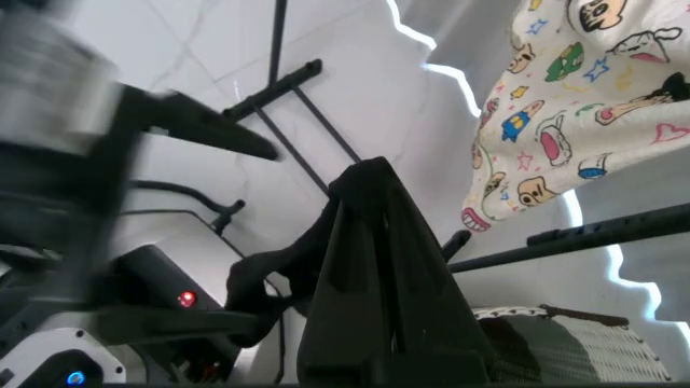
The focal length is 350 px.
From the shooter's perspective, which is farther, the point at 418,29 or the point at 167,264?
the point at 418,29

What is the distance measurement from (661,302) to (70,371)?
5.167ft

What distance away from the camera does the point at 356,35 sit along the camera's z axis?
1.202 m

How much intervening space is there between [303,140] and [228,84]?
27.8 cm

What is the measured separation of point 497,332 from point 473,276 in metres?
0.202

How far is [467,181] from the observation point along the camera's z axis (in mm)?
1153

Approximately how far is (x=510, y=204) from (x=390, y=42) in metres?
1.010

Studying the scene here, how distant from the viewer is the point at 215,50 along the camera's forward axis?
3.459ft

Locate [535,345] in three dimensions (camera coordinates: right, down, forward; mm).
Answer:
(462, 371, 835)

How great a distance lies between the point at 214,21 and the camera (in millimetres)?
1080

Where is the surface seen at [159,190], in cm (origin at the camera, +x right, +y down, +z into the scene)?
(-48.6, -0.6, 90.7)

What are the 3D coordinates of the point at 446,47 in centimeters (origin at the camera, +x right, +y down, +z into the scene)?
(34.9, -49.3, 118.7)

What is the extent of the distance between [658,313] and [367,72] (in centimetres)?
128.0

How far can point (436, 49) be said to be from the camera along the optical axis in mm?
1214

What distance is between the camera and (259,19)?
1120 millimetres

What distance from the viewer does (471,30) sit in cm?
109.6

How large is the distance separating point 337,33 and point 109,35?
2.260 feet

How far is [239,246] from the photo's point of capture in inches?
36.17

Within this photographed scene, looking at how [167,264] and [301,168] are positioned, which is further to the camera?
[301,168]

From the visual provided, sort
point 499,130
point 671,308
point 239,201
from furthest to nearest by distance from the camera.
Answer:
point 671,308 > point 239,201 > point 499,130

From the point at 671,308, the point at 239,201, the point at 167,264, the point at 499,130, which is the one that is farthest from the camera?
the point at 671,308

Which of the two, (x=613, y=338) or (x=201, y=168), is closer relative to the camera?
(x=613, y=338)

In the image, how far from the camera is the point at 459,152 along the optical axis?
1174mm
